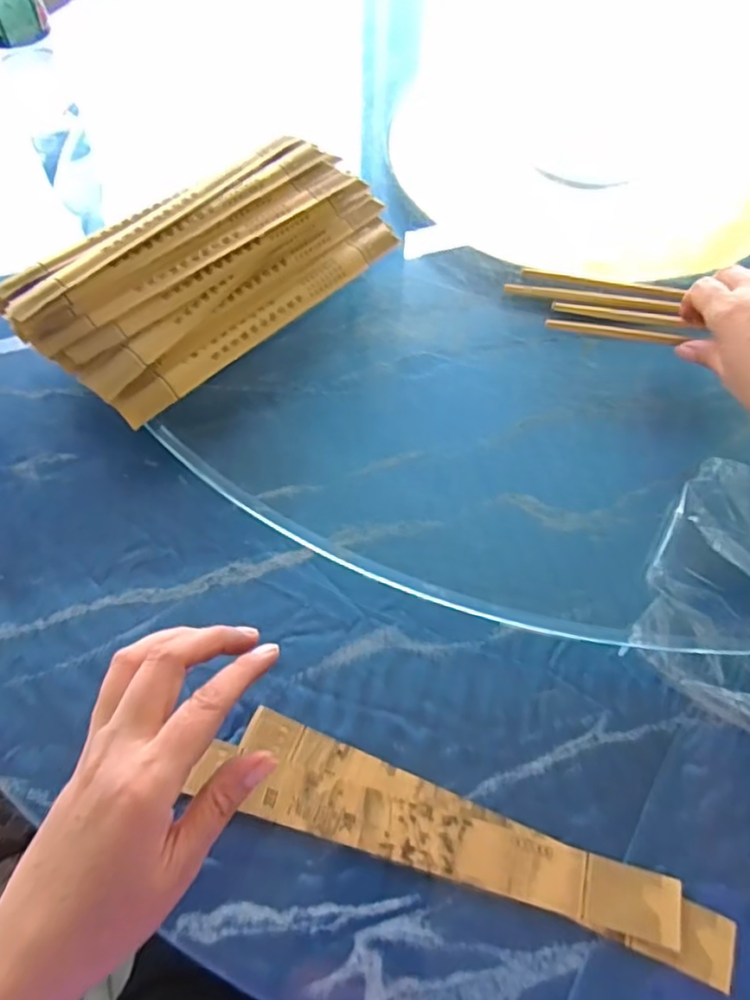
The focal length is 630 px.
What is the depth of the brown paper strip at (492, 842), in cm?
33.2
